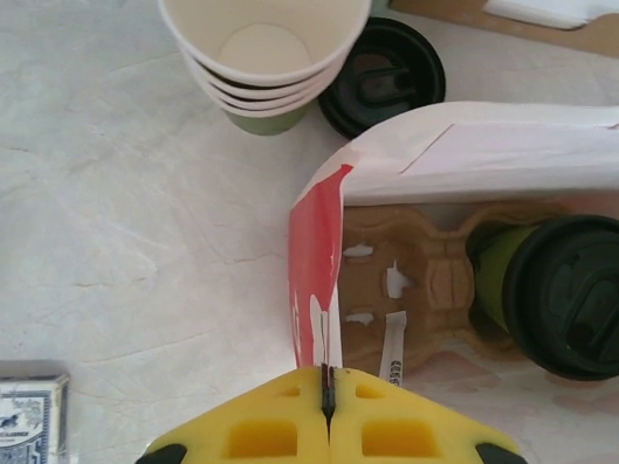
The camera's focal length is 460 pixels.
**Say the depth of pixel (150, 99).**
332 millimetres

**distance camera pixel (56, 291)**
322 millimetres

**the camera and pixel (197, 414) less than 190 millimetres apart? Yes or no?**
No

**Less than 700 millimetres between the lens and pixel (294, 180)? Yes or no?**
Yes

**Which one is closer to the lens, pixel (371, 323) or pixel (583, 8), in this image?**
Pixel (371, 323)

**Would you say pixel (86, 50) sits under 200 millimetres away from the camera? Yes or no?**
No

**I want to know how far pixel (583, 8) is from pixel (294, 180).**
246 millimetres

